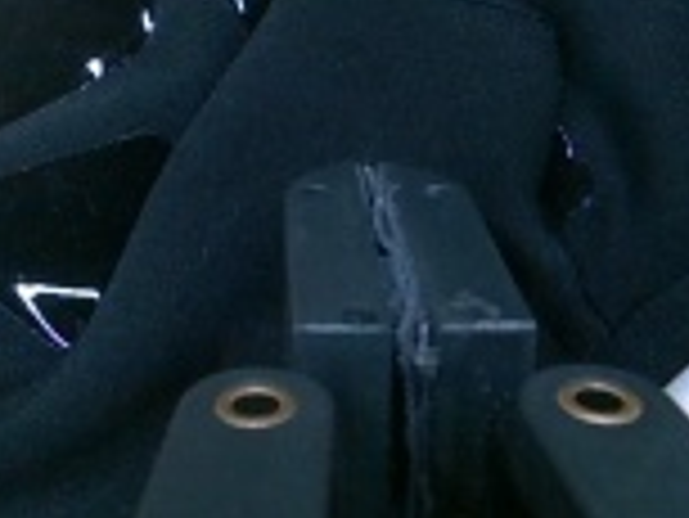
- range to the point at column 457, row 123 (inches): 4.2
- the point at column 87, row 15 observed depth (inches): 4.6
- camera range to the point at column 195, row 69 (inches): 4.4
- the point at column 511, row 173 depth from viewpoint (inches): 4.1
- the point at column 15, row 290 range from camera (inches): 3.9
